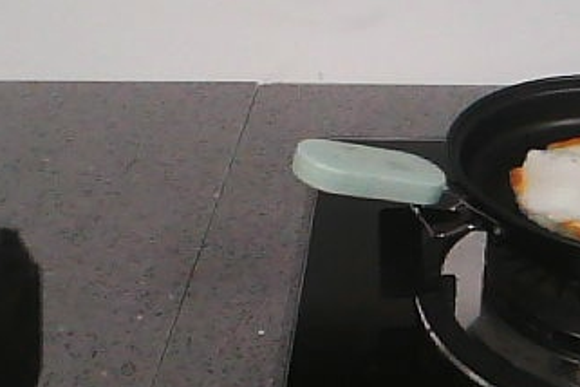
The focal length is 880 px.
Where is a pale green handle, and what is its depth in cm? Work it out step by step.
Position in the image: (335, 169)
Opposite edges: (293, 161), (445, 183)
Span in pixels = √((445 − 293)² + (183 − 161)²) = 154 px
Physical span ≈ 6.3 cm
Distance = focal length × physical span ÷ span in pixels = 880 × 6.3 ÷ 154 = 36.0 cm
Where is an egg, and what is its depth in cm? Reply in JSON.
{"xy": [577, 183], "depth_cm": 40.2}
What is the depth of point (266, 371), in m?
0.406
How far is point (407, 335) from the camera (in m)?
0.421
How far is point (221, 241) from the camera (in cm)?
50.2
